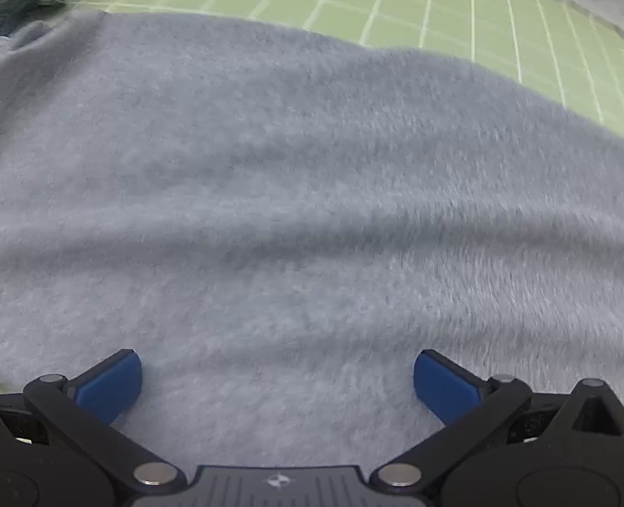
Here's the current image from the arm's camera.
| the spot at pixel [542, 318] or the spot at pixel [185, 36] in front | the spot at pixel [542, 318] |
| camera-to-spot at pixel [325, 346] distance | 156 mm |
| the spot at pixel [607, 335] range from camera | 170 mm |
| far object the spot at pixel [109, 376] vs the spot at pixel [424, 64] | the spot at pixel [424, 64] |
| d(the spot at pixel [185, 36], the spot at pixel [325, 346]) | 206 mm |
